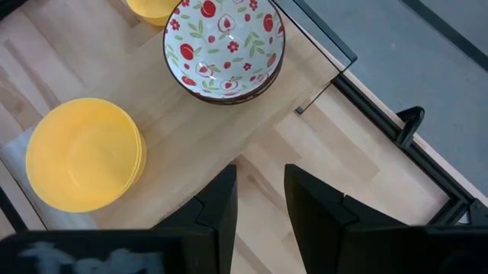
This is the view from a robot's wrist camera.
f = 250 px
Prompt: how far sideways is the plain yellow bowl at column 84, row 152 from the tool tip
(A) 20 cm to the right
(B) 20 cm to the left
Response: B

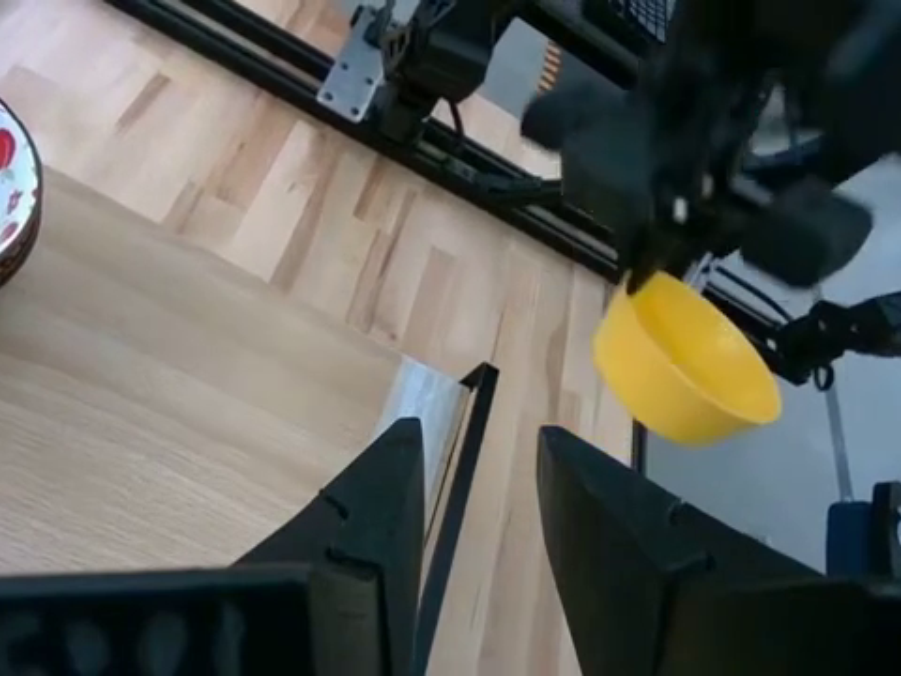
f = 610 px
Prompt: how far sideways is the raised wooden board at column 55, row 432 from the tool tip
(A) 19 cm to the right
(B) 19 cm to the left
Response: B

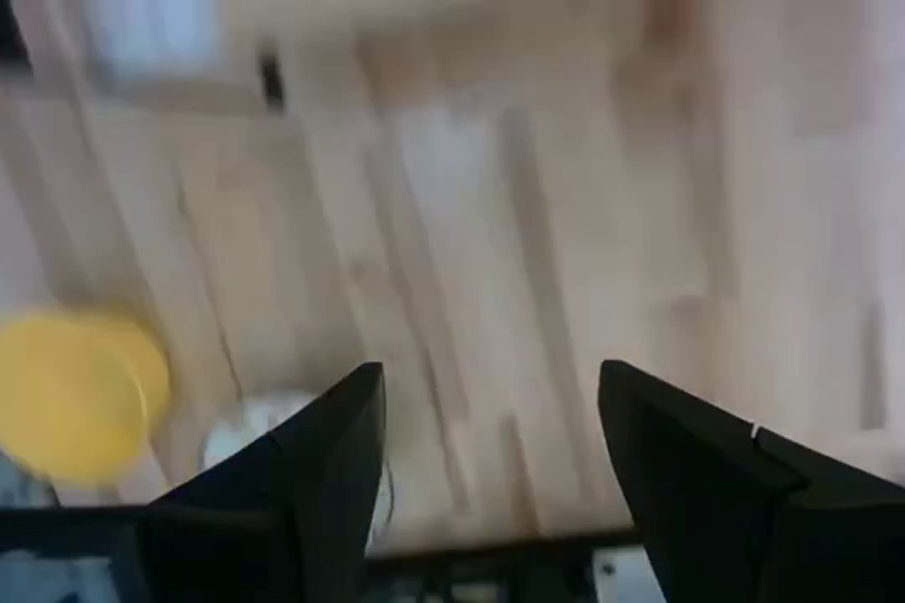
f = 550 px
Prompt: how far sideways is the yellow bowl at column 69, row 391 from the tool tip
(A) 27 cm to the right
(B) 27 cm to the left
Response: B

